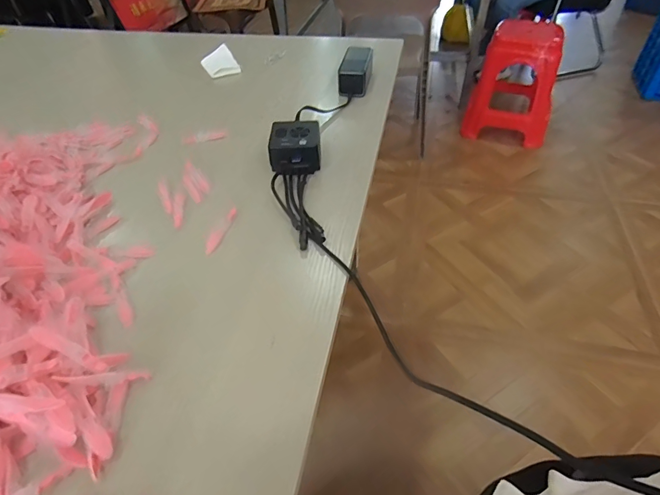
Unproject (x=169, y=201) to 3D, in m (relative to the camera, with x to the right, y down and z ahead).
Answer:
(-0.223, -0.064, 0.555)

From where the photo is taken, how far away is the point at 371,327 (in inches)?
47.87

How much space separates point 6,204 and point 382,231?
49.64 inches

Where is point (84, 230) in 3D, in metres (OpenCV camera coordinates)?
(-0.320, -0.022, 0.519)

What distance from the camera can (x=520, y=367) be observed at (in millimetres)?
1156

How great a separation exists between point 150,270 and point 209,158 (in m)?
0.230

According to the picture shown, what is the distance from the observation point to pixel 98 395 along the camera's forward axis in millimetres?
357

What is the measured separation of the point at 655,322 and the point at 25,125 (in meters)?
1.989

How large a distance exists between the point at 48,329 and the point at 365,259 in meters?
1.222

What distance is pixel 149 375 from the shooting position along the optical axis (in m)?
0.375

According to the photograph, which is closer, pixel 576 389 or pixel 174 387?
pixel 174 387

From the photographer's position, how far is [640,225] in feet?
4.904

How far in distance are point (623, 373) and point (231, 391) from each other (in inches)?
46.87

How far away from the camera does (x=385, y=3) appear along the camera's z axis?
1.611 metres

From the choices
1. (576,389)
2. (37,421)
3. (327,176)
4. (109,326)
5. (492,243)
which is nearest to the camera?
(37,421)

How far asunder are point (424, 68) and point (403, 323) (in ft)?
3.461

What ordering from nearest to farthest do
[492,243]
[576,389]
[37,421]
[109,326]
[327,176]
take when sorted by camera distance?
[37,421], [109,326], [327,176], [576,389], [492,243]

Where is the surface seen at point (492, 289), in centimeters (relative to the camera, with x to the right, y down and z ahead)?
(53.7, 13.9, 131.8)

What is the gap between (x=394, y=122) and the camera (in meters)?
2.224

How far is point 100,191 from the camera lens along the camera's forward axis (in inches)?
23.13

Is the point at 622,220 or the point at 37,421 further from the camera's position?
the point at 622,220

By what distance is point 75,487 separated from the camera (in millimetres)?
314

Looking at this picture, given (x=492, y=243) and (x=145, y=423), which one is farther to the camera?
(x=492, y=243)
